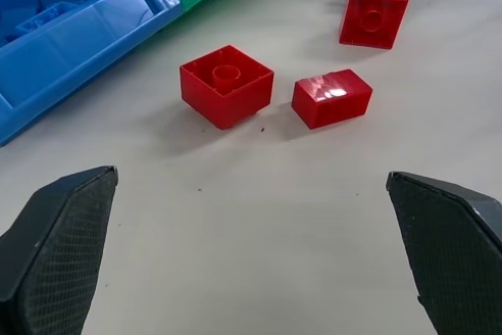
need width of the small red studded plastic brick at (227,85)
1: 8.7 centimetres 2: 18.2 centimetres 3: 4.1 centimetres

3

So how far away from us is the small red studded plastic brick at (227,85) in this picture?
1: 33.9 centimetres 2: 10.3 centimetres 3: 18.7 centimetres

3

